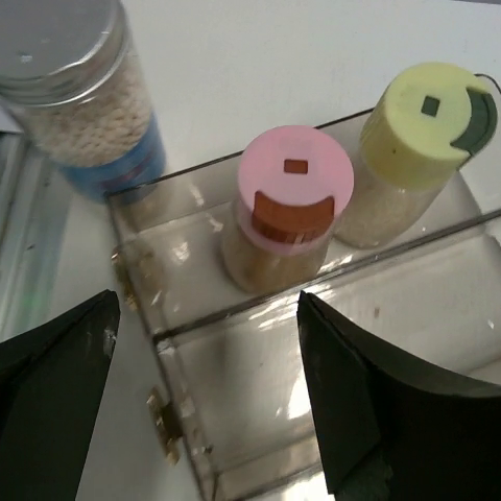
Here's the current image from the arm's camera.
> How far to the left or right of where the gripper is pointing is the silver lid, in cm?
Probably 5 centimetres to the left.
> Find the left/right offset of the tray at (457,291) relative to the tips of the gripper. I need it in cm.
Around 16 centimetres to the right.
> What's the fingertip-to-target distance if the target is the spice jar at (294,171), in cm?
Something like 6 centimetres.
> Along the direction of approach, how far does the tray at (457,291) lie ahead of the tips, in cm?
That'd be 7 centimetres.
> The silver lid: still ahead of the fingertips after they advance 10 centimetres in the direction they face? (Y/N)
N
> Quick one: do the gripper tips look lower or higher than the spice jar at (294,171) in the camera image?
The gripper tips are lower in the camera image.
